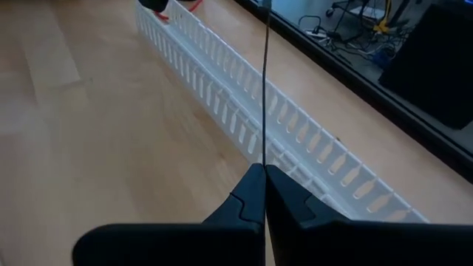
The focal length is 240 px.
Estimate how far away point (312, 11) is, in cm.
255.4
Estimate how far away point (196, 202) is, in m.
0.20
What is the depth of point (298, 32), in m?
0.39
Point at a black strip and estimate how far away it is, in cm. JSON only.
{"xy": [451, 152], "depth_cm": 26.9}
